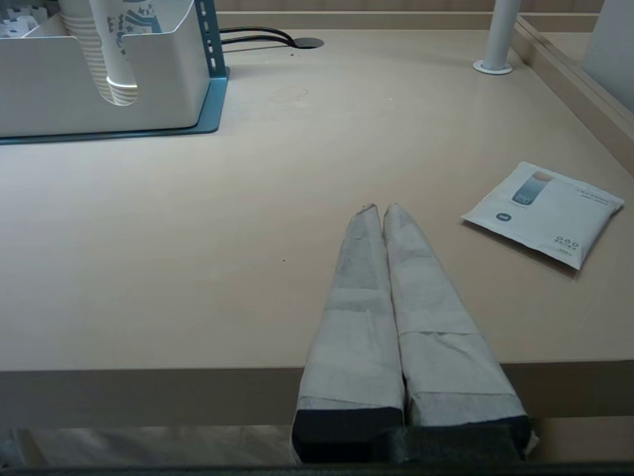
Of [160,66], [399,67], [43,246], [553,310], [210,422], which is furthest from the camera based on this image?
[399,67]

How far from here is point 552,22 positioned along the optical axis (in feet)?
2.503

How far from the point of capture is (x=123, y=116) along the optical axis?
48.5 centimetres

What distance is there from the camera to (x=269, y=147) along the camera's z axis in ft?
1.550

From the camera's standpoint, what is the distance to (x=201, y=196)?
409 millimetres

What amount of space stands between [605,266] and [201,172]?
368 mm

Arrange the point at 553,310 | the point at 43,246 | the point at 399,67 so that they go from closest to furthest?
the point at 553,310
the point at 43,246
the point at 399,67

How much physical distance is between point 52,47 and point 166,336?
324 millimetres

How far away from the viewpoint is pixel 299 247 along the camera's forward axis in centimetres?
35.2

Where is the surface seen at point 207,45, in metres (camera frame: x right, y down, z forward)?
(-0.141, -0.251, 0.580)

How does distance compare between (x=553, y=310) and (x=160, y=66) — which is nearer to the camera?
(x=553, y=310)

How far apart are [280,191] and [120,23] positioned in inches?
8.89

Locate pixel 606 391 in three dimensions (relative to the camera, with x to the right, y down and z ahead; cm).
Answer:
(20.5, 10.9, 29.1)

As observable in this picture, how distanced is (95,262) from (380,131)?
317 millimetres

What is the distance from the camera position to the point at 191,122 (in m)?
0.497

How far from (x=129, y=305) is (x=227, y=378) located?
0.306 ft

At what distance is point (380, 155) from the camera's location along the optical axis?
454mm

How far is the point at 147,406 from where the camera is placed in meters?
0.310

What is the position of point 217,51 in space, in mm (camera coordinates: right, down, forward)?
(-130, -246, 587)

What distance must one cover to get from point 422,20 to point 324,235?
587 millimetres

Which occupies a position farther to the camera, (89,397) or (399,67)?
(399,67)

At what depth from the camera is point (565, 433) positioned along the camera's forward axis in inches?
21.15

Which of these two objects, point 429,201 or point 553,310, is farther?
point 429,201
